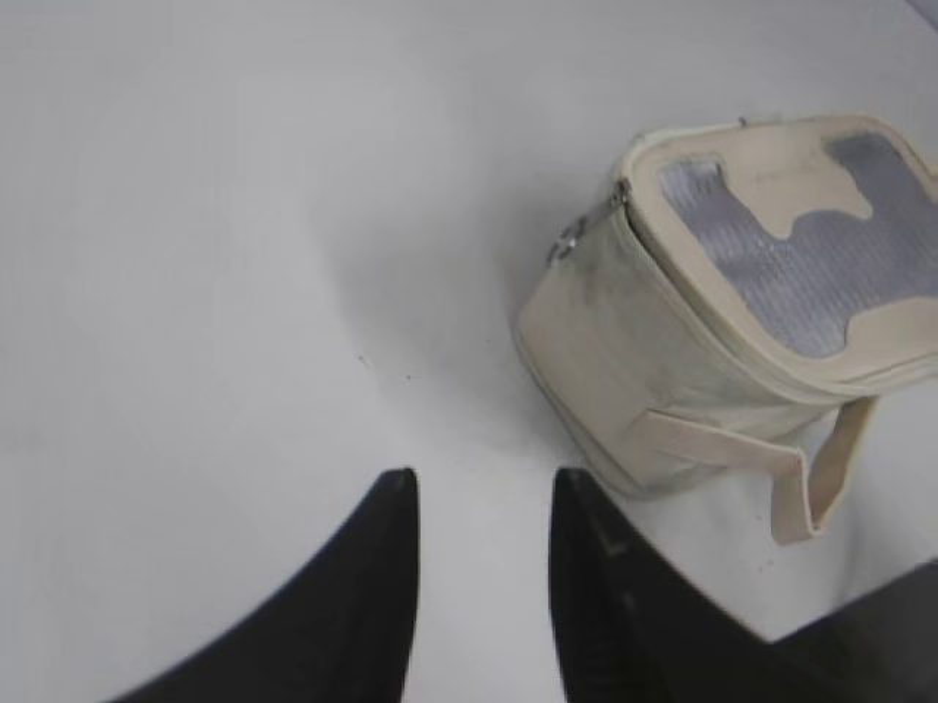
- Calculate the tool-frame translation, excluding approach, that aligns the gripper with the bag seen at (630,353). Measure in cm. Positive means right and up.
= [6.8, -5.1]
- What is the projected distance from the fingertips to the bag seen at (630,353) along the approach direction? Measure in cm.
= 19.8
